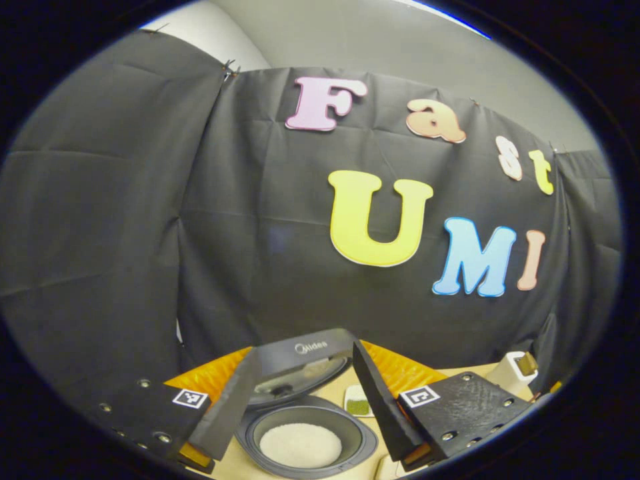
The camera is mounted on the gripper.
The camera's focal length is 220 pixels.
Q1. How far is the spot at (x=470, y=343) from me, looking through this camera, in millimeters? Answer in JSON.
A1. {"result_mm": 617}

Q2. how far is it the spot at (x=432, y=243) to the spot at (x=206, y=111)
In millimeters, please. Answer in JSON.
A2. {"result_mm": 1036}

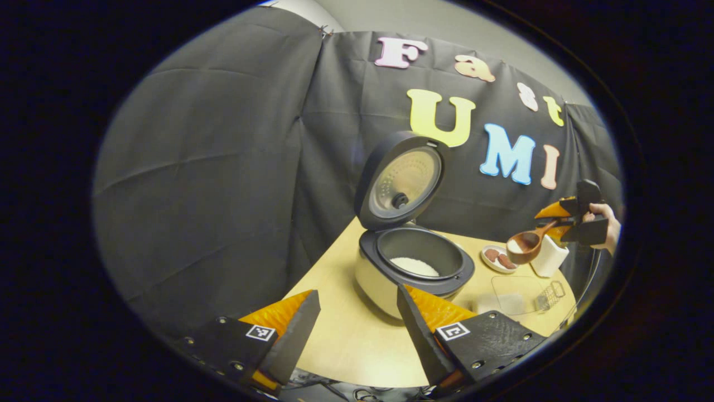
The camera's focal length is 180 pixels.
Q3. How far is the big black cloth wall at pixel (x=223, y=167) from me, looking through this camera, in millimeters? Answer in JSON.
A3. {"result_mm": 519}

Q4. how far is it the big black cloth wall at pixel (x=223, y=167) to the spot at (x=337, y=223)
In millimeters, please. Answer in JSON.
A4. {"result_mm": 699}

